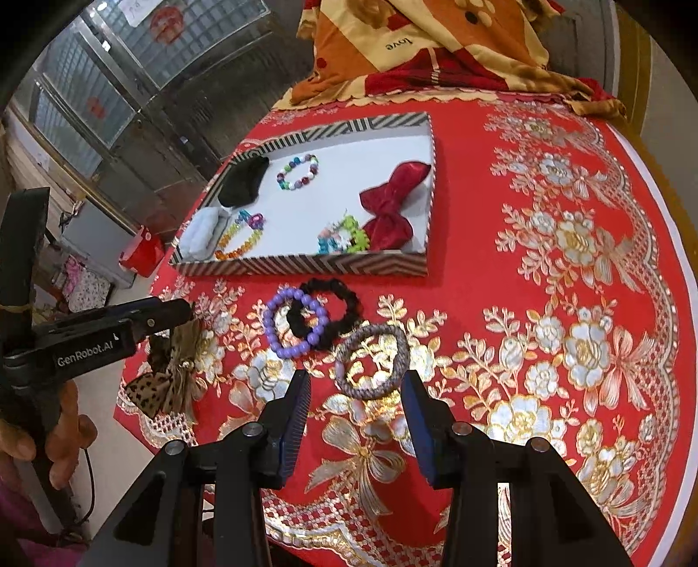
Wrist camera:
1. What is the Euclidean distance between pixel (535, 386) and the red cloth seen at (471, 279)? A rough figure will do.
~10 cm.
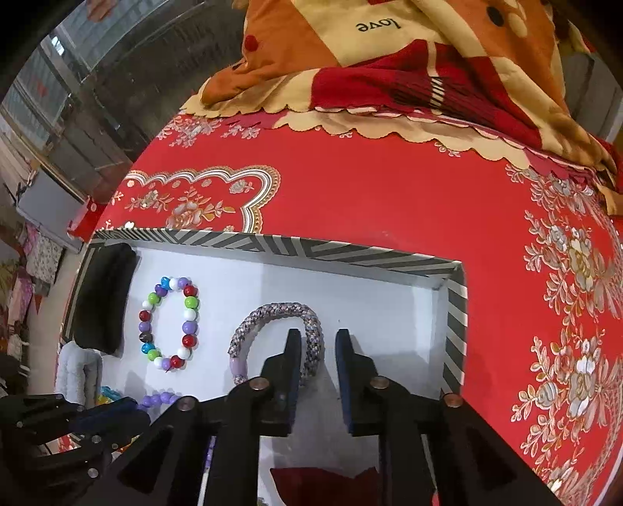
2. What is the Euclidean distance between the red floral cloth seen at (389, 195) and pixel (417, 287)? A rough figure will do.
~8 cm.
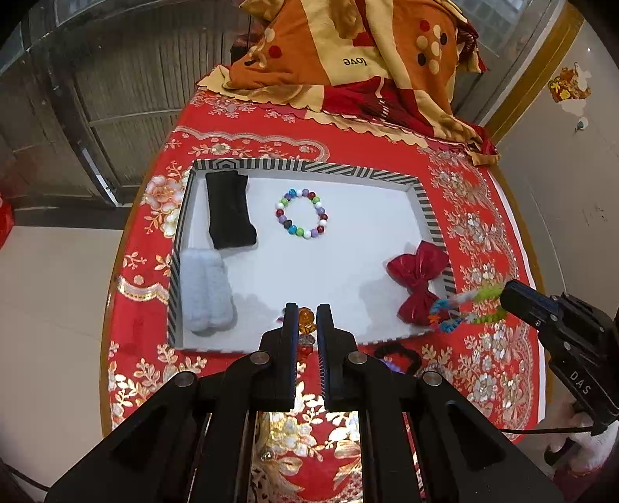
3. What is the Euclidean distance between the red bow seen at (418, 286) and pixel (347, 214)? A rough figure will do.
~13 cm.
